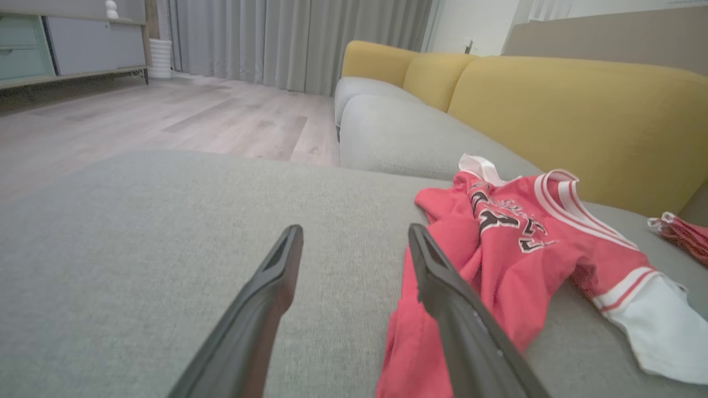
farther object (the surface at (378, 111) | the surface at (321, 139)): The surface at (321, 139)
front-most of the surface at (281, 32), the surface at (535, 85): The surface at (535, 85)
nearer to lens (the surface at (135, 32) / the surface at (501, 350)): The surface at (501, 350)
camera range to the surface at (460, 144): 0.780 m
